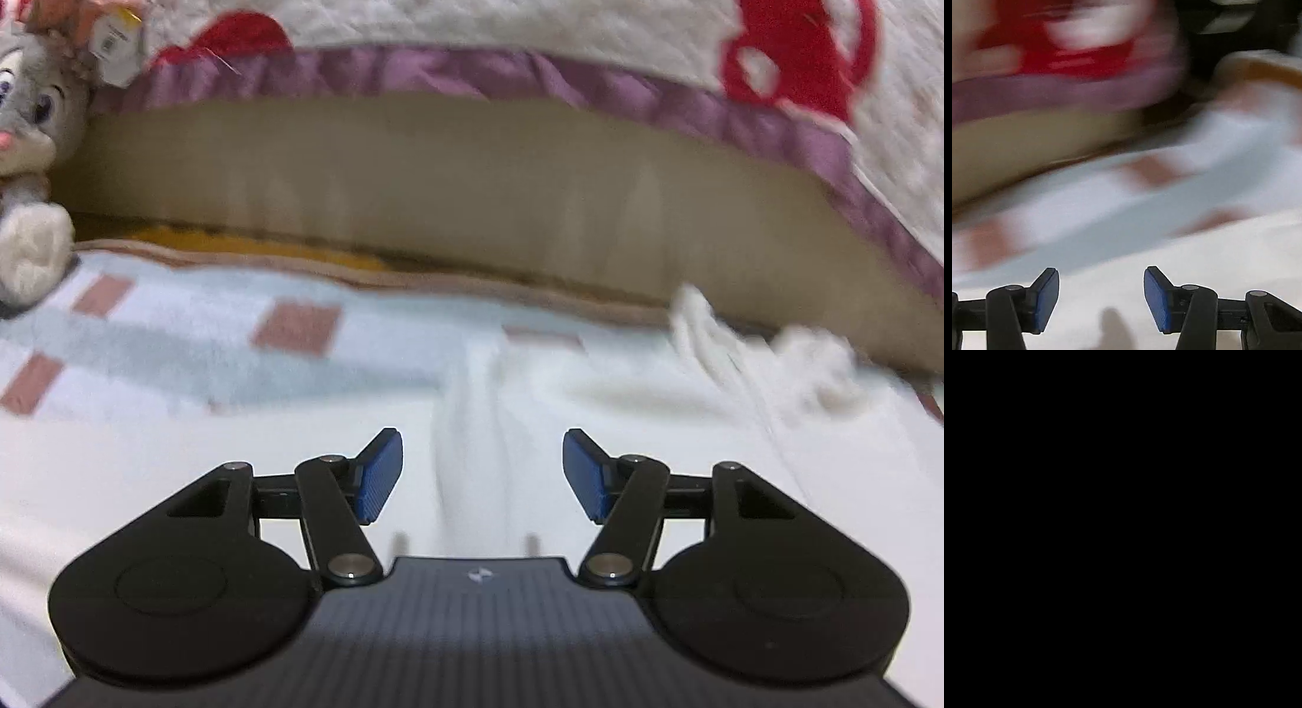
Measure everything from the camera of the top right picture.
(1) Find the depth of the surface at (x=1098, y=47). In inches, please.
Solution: About 12.7in.
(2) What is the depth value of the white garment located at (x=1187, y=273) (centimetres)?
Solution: About 23.7cm.
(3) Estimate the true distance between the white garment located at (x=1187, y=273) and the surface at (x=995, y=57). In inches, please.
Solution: About 11.2in.
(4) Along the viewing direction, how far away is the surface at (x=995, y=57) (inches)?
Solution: About 11.5in.
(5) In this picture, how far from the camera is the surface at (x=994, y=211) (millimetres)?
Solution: About 311mm.
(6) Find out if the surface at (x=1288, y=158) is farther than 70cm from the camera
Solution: No.
